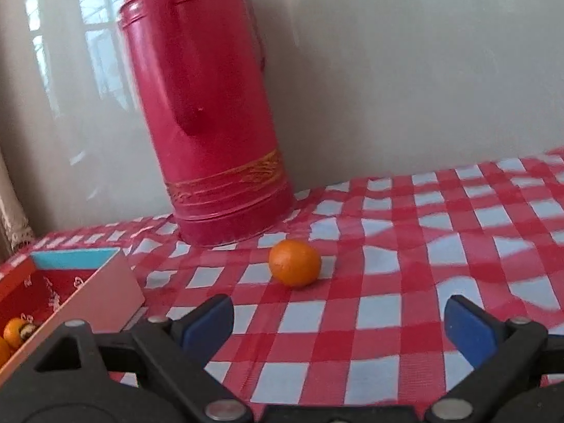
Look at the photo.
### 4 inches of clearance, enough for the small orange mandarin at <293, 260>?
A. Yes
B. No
A. Yes

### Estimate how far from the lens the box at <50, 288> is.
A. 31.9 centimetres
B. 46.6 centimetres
A. 31.9 centimetres

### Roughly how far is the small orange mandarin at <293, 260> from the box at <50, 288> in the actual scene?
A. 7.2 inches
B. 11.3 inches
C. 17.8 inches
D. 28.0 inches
B. 11.3 inches

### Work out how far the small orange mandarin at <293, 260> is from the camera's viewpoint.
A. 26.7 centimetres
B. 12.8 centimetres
A. 26.7 centimetres

